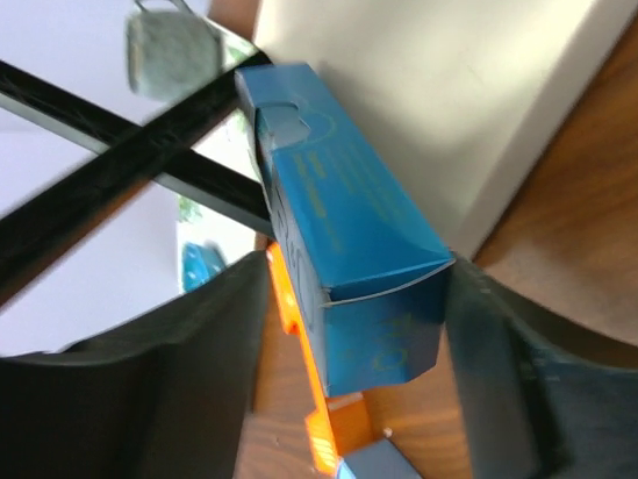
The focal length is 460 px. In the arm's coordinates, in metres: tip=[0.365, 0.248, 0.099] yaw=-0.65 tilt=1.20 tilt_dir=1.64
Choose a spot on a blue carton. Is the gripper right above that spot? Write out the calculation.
Blue carton: at (367, 263)
Where the gripper would land: (351, 262)
Error right in the image ≈ 0.023 m
Error up in the image ≈ 0.005 m
Image right, in the arm's axes = (cos(yaw), sin(yaw)) = (cos(-0.65), sin(-0.65)) = (0.796, -0.605)
Image up, in the arm's axes = (-sin(yaw), cos(yaw)) = (0.605, 0.796)
Move = error right × image right + error up × image up = 0.023 × (0.796, -0.605) + 0.005 × (0.605, 0.796) = (0.021, -0.010) m
Target = tip + move = (0.365, 0.248) + (0.021, -0.010) = (0.386, 0.238) m
Distance to move = √(0.021² + (-0.010)²) = 0.023 m
Lined up (within 0.02 m)? 0.023 ≥ 0.02, so no
